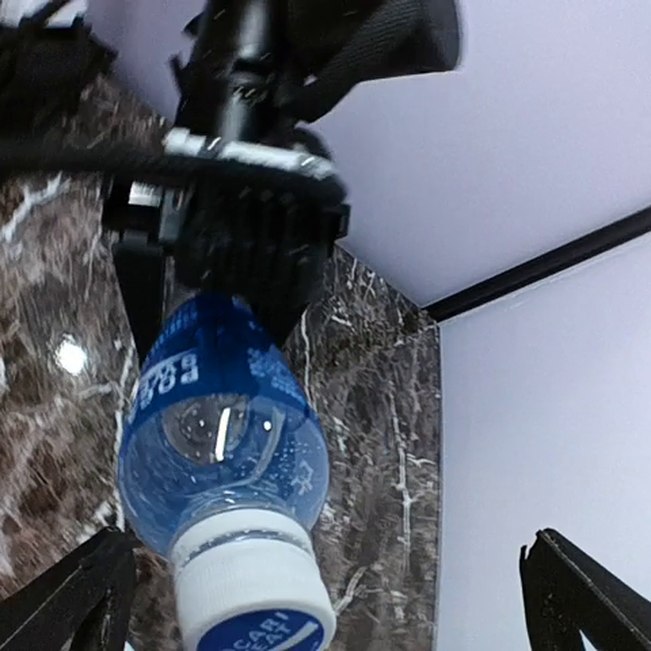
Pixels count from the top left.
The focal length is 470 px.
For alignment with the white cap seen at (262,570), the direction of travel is left.
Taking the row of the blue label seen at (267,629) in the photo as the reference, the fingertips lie above it.
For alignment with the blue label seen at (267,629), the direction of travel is left.
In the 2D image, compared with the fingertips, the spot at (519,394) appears higher.
